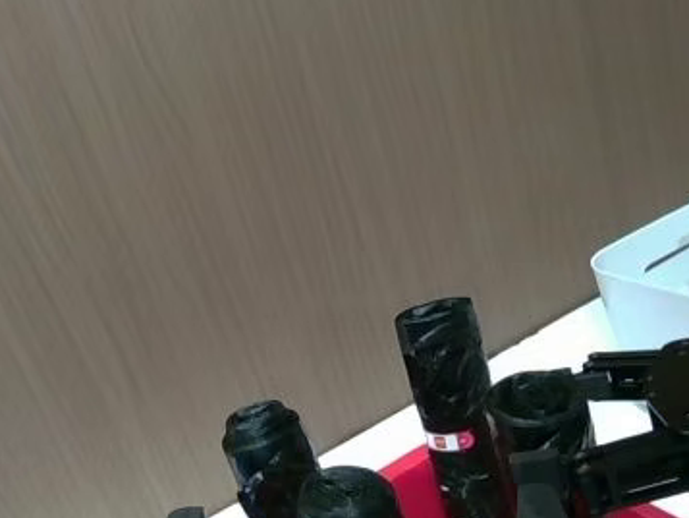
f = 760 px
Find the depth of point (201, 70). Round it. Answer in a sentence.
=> From the viewpoint of this photo, point (201, 70) is 54 cm away.
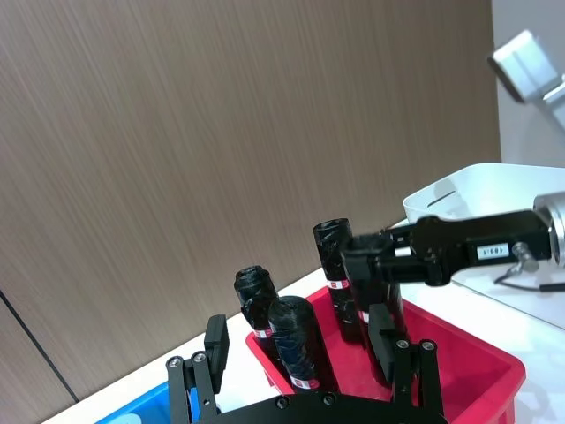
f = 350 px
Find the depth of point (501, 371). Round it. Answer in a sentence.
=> From the viewpoint of this photo, point (501, 371) is 31 cm away.
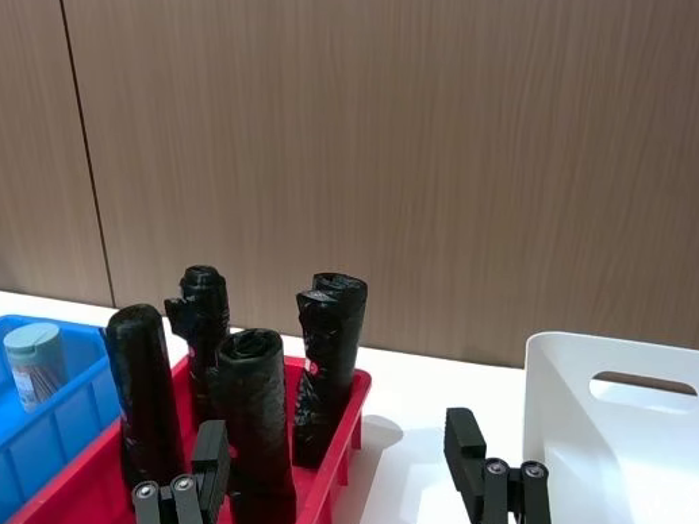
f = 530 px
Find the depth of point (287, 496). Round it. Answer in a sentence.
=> From the viewpoint of this photo, point (287, 496) is 37 cm away.
